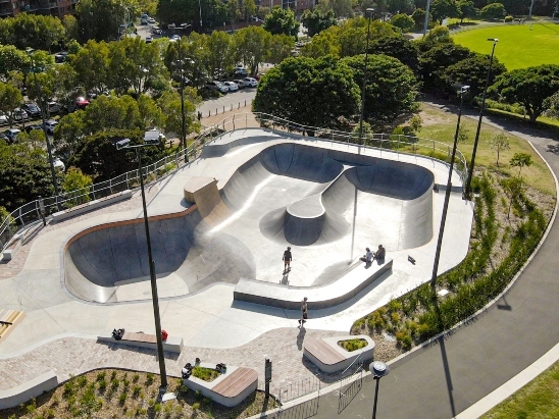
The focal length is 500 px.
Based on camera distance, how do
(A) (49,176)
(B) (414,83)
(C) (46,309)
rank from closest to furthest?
(C) (46,309) < (A) (49,176) < (B) (414,83)

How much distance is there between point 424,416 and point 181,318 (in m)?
11.0

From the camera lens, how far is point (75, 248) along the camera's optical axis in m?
27.6

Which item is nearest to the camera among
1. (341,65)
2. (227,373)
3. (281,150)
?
(227,373)

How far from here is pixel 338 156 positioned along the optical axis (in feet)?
133

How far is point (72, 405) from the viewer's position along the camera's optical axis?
57.2 ft

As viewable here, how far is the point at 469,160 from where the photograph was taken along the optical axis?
42.9 meters

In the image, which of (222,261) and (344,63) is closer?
(222,261)

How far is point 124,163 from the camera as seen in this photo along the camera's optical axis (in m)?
41.7

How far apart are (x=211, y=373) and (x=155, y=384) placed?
2.12 m

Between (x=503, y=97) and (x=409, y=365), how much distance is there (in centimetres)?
4395

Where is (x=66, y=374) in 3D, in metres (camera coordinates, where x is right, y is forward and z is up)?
(-8.08, 18.74, -6.28)

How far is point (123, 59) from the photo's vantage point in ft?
202

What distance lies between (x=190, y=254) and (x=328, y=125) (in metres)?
25.2

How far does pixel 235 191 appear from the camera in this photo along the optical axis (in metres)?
36.3

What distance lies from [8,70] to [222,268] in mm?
57459

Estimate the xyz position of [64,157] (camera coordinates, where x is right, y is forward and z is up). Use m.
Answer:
(-19.88, 45.65, 4.82)

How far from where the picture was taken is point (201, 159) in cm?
3911

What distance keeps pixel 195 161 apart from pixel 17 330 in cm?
2036

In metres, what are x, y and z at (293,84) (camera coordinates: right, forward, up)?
(1.31, 49.54, 12.27)

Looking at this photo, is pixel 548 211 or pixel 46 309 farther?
pixel 548 211

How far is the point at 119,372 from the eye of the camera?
62.4 feet
